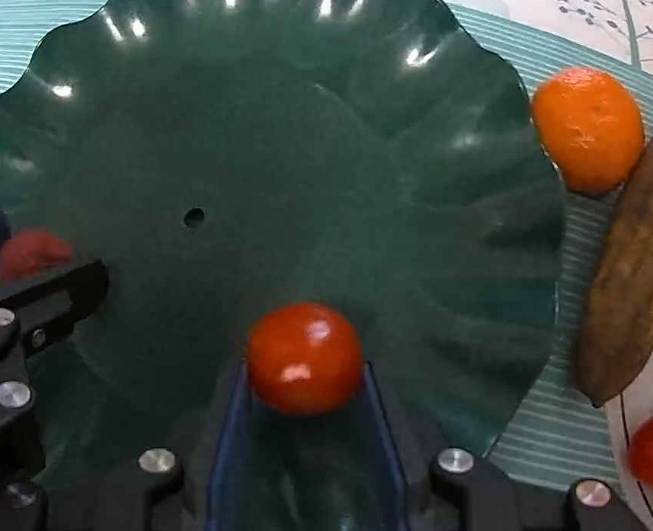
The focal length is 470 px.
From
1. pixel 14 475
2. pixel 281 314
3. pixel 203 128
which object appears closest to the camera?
pixel 14 475

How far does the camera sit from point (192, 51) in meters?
0.180

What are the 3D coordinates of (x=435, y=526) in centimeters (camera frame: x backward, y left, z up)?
(-6.7, -1.8, -4.3)

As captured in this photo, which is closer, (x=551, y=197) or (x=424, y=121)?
(x=551, y=197)

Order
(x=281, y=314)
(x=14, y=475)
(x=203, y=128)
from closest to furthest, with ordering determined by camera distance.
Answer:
(x=14, y=475)
(x=281, y=314)
(x=203, y=128)

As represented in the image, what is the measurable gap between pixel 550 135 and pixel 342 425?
11.6 cm

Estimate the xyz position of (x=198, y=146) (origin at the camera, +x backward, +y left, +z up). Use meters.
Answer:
(-0.170, 0.049, 0.045)

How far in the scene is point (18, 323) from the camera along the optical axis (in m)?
0.091

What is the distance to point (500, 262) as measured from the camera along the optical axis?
5.53 inches

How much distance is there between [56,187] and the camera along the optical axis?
0.557 ft

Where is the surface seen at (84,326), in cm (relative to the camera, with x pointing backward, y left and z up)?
(-15.4, 8.9, -2.3)

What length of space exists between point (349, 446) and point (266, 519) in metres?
0.034

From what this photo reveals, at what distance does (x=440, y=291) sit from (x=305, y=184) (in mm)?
60

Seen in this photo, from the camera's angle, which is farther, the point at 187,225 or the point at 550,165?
the point at 187,225

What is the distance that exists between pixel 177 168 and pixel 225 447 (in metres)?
0.117

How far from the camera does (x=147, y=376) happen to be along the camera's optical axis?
149 mm

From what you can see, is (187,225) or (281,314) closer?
(281,314)

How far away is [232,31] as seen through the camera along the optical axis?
17.8 centimetres

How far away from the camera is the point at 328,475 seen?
128mm

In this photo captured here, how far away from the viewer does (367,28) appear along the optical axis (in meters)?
0.168

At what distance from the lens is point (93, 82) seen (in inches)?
6.97

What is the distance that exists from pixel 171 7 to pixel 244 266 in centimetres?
12.4

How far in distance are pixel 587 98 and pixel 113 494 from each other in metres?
0.171
